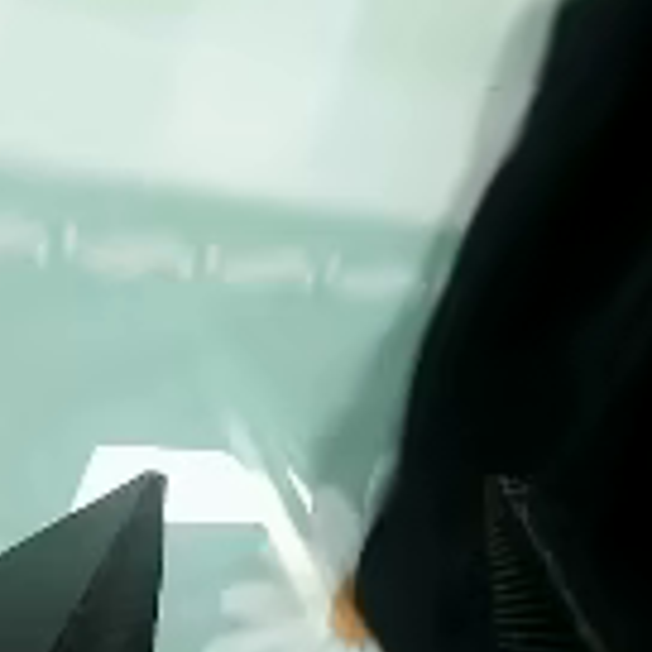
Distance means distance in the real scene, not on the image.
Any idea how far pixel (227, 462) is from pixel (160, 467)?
~0.020 meters

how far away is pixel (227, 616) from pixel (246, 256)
~0.116 meters

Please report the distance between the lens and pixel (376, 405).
~0.326 meters

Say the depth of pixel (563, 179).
~0.319 meters

